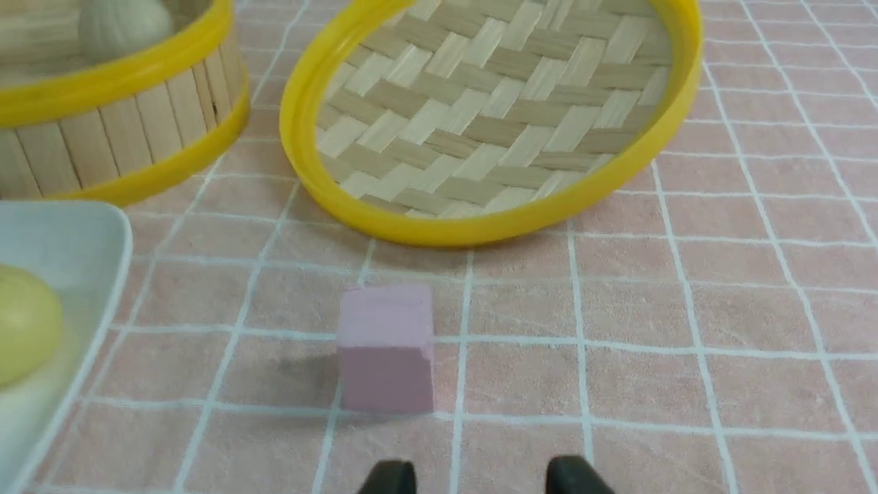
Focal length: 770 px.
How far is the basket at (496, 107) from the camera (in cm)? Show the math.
Actual size ≈ 21.1 cm
Opposite edges: (282, 123), (680, 123)
Size in pixels = 680 − 282 = 398 px
Depth = focal length × actual size / size in pixels = 770 × 21.1 / 398 = 40.8 cm
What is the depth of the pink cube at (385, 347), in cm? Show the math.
Actual size ≈ 4.8 cm
Opposite edges: (385, 286), (385, 413)
Size in pixels = 413 − 286 = 127 px
Depth = focal length × actual size / size in pixels = 770 × 4.8 / 127 = 29.1 cm
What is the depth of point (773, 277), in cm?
35.1
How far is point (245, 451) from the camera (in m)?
0.282
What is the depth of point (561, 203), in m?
0.347
